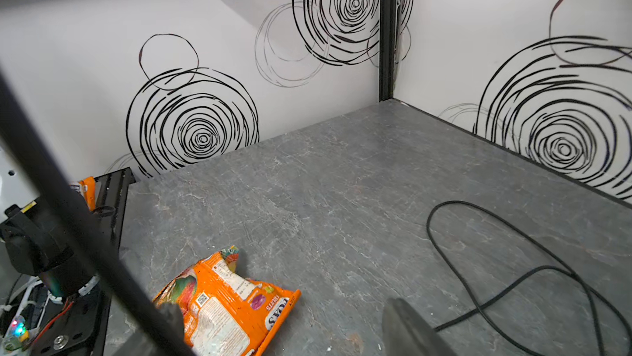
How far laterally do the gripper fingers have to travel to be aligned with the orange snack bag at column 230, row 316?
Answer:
Something like 0.052 m left.
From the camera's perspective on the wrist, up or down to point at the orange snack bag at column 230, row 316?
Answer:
Down, in the image.
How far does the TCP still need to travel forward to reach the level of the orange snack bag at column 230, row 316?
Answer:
0.144 m along the approach axis.
